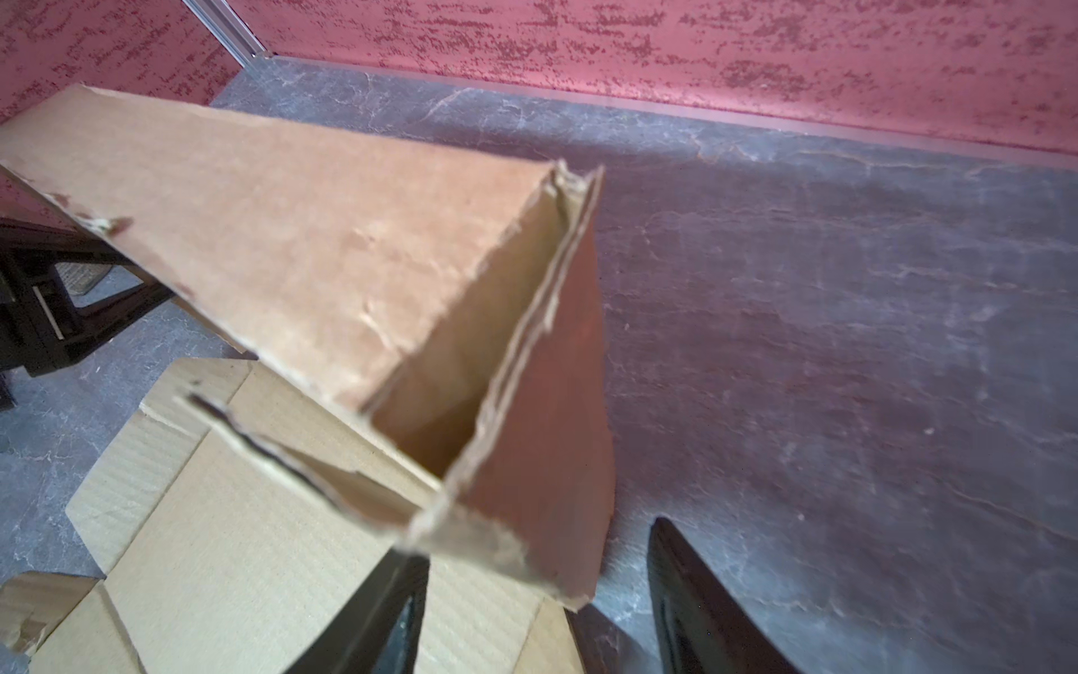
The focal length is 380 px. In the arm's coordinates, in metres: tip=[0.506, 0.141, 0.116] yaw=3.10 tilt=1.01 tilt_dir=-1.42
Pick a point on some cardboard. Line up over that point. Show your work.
Cardboard: pixel (394, 265)
Spot straight below the gripper: (591, 549)
Gap right in the picture: about -0.002 m
Gap up in the picture: about 0.036 m
Picture right, in the arm's axes = (cos(yaw), sin(yaw)) = (cos(3.10), sin(3.10)) = (-0.999, 0.042)
Picture up, in the arm's axes = (-sin(yaw), cos(yaw)) = (-0.042, -0.999)
Move = gap right * picture right + gap up * picture up = -0.002 * (-0.999, 0.042) + 0.036 * (-0.042, -0.999) = (0.000, -0.036) m
New position = tip + move = (0.506, 0.141) + (0.000, -0.036) = (0.506, 0.105) m
Distance to move = sqrt(0.000^2 + (-0.036)^2) = 0.036 m
Lined up already (within 0.02 m)? 0.036 >= 0.02, so no
